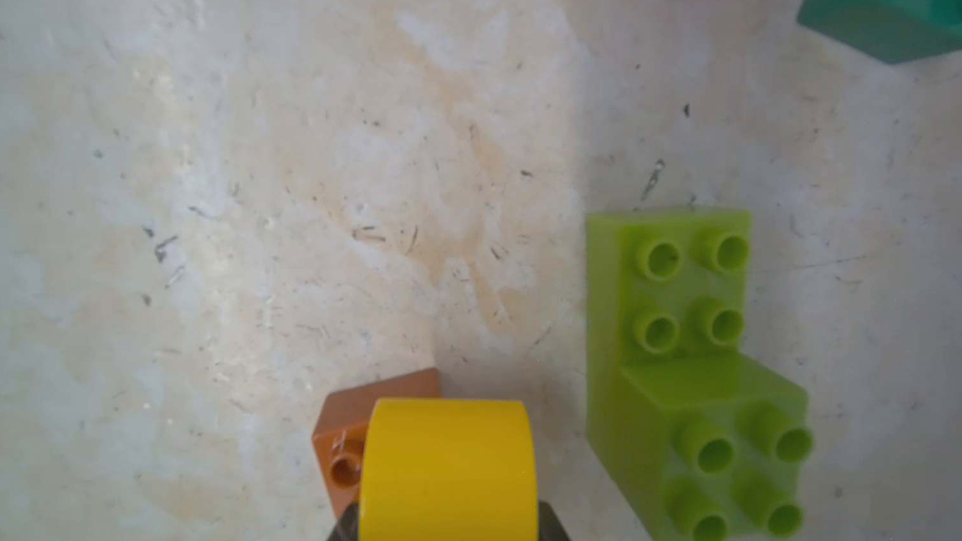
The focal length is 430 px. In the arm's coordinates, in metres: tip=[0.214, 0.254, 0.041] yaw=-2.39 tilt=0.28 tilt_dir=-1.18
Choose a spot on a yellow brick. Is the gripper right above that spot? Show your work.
Yellow brick: pixel (448, 472)
Going straight down, the gripper lands at: (454, 513)
Error right in the picture: about -0.004 m
Error up in the picture: about 0.021 m
Picture right, in the arm's axes = (cos(yaw), sin(yaw)) = (cos(-2.39), sin(-2.39)) = (-0.731, -0.683)
Picture up, in the arm's axes = (-sin(yaw), cos(yaw)) = (0.683, -0.731)
Move = error right * picture right + error up * picture up = -0.004 * (-0.731, -0.683) + 0.021 * (0.683, -0.731) = (0.017, -0.013) m
Target = tip + move = (0.214, 0.254) + (0.017, -0.013) = (0.231, 0.241) m
Length of the move = sqrt(0.017^2 + (-0.013)^2) = 0.021 m
Lined up (within 0.02 m)? 0.021 >= 0.02, so no
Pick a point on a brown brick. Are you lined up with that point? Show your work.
Brown brick: pixel (345, 436)
Going straight down, the gripper lands at: (454, 513)
Error right in the picture: about -0.025 m
Error up in the picture: about 0.013 m
Picture right, in the arm's axes = (cos(yaw), sin(yaw)) = (cos(-2.39), sin(-2.39)) = (-0.731, -0.683)
Picture up, in the arm's axes = (-sin(yaw), cos(yaw)) = (0.683, -0.731)
Move = error right * picture right + error up * picture up = -0.025 * (-0.731, -0.683) + 0.013 * (0.683, -0.731) = (0.027, 0.008) m
Target = tip + move = (0.214, 0.254) + (0.027, 0.008) = (0.241, 0.262) m
Length of the move = sqrt(0.027^2 + 0.008^2) = 0.028 m
Lined up (within 0.02 m)? 0.028 >= 0.02, so no
